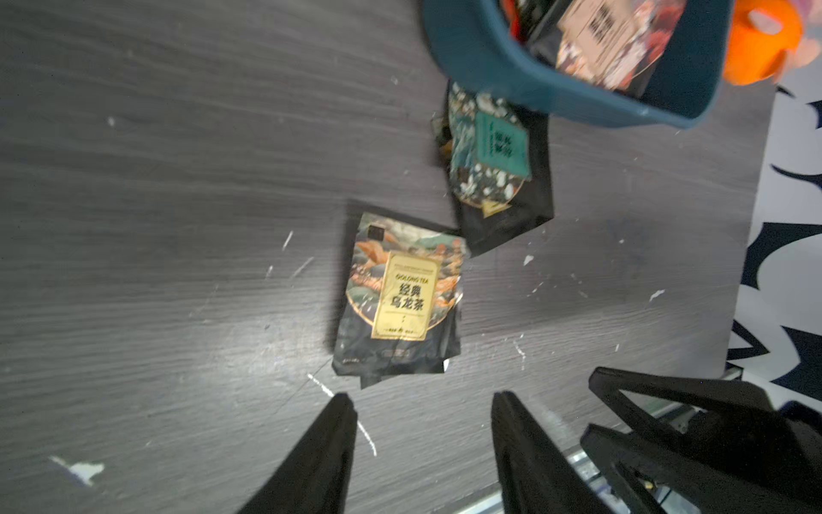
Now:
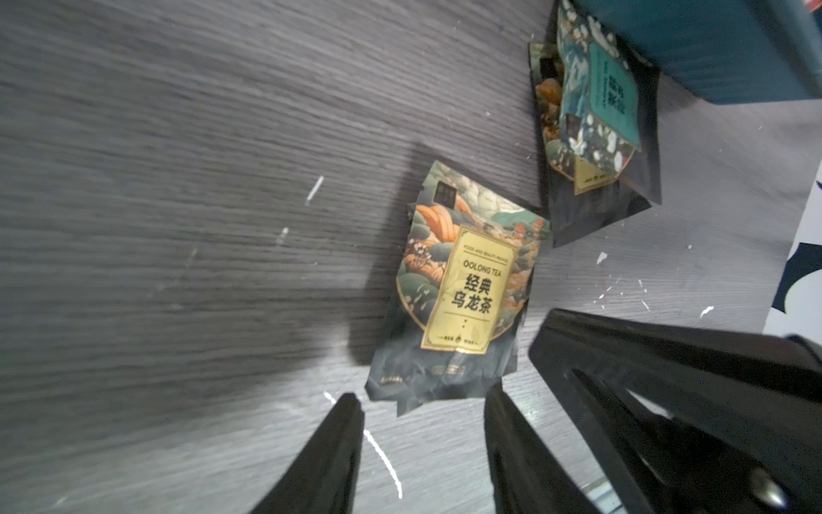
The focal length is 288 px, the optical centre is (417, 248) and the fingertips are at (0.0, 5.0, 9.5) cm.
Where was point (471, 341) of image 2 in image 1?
[411, 331]
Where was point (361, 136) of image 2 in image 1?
[315, 203]
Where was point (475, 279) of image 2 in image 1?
[407, 286]
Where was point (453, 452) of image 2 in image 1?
[416, 420]
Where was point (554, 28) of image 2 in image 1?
[447, 108]
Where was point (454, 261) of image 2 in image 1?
[388, 275]
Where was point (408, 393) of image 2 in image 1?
[364, 370]
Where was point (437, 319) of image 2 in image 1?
[381, 317]
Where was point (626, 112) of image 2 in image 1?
[514, 154]
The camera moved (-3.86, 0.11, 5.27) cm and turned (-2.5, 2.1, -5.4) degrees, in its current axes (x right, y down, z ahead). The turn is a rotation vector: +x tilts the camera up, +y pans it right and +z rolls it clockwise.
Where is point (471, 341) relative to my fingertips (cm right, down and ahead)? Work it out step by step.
In image 1: (411, 331)
Lens distortion: small
With the camera's turn undone = (411, 331) rotated by (2.5, -2.1, 5.4) degrees = (393, 316)
Shift in x = 393 − 471 = -78 px
Pixels from centre = 393 − 417 = -24 px
Depth = (focal length × move right − pixels from centre × move ahead) / shift = (288 × (-3.86) − (-24) × 5.27) / (-78) = (-1111.68 − (-126.48)) / (-78) = -985.2 / (-78) = 12.6 cm
Right of the camera ≈ 2.4 cm
Down from the camera ≈ 3.8 cm
From the fingertips = (right, down, depth) − fingertips = (2.4, 3.8, 12.6) − (0.0, 5.0, 9.5) = (2.4, -1.2, 3.1) cm
Is that point where the fingertips would close? no
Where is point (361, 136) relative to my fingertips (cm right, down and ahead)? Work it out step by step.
In image 1: (315, 203)
Lens distortion: small
With the camera's turn undone = (315, 203) rotated by (2.5, -2.1, 5.4) degrees = (307, 179)
Shift in x = 307 − 361 = -54 px
Pixels from centre = 307 − 417 = -110 px
Depth = (focal length × move right − pixels from centre × move ahead) / shift = (288 × (-3.86) − (-110) × 5.27) / (-54) = (-1111.68 − (-579.7)) / (-54) = -531.98 / (-54) = 9.9 cm
Right of the camera ≈ -1.9 cm
Down from the camera ≈ -3.6 cm
From the fingertips = (right, down, depth) − fingertips = (-1.9, -3.6, 9.9) − (0.0, 5.0, 9.5) = (-1.9, -8.6, 0.4) cm
Is that point where the fingertips would close? no
